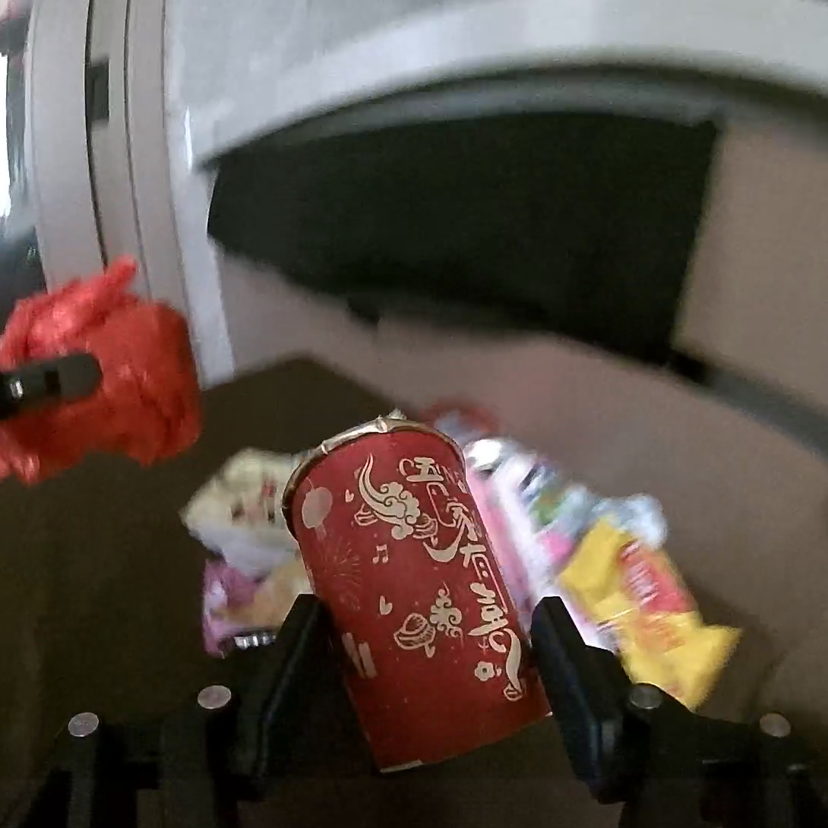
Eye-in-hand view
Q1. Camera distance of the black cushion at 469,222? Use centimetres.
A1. Approx. 28.1 centimetres

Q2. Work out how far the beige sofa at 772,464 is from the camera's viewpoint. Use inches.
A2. Approx. 8.4 inches

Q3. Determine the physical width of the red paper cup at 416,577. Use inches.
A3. Approx. 1.7 inches

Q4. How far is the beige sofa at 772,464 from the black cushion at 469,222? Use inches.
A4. Approx. 9.6 inches

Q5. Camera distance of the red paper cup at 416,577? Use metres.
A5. Approx. 0.110 metres

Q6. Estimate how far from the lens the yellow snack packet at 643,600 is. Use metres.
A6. Approx. 0.226 metres

